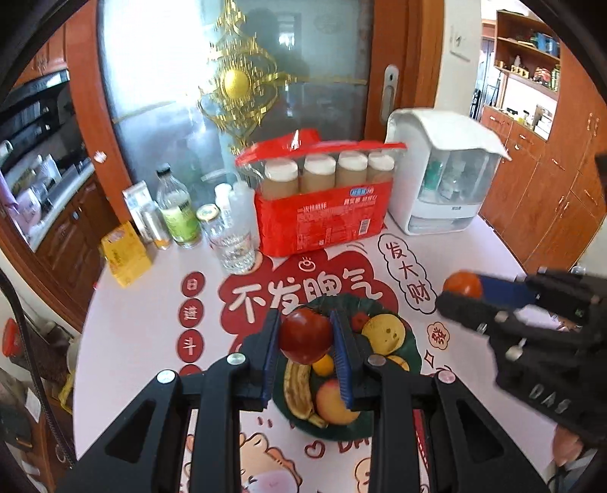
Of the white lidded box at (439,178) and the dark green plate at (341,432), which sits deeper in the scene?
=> The white lidded box lies farther out.
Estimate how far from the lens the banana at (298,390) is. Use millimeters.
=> It's roughly 274 millimeters from the lens.
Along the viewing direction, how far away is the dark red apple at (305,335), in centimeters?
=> Approximately 10.5 centimeters.
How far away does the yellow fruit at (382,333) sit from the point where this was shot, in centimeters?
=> The camera is 29.6 centimeters from the yellow fruit at (382,333).
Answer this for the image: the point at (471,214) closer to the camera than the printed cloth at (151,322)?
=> no
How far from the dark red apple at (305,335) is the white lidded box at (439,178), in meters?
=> Around 0.479 meters.
